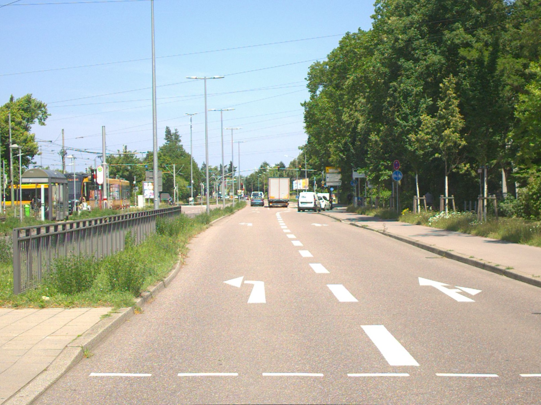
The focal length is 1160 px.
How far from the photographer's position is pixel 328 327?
42.8 ft

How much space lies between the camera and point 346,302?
16.1 meters

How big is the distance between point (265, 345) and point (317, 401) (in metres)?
3.11

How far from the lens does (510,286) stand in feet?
62.8

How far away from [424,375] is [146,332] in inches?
152

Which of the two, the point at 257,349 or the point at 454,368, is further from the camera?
the point at 257,349

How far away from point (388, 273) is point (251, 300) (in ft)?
20.8

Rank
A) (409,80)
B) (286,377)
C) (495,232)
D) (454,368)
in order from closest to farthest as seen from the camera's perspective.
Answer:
(286,377)
(454,368)
(495,232)
(409,80)

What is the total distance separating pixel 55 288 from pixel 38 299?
104cm

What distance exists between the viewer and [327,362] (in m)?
10.4

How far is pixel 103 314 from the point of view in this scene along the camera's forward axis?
44.4ft

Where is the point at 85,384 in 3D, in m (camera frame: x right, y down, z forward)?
(-1.46, 1.43, 9.17)

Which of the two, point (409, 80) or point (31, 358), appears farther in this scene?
point (409, 80)

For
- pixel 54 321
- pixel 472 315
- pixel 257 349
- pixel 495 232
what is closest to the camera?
pixel 257 349

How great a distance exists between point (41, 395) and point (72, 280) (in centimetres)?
660

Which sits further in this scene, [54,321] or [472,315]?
[472,315]

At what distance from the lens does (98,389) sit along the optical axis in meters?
8.96

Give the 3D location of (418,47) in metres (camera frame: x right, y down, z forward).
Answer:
(7.62, -7.95, 59.51)

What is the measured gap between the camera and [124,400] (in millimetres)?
8455

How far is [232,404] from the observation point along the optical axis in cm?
839

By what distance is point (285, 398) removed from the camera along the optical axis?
859 centimetres

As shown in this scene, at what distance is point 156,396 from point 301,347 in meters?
2.90

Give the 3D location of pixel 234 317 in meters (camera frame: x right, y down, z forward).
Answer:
(-0.44, 1.40, 14.17)
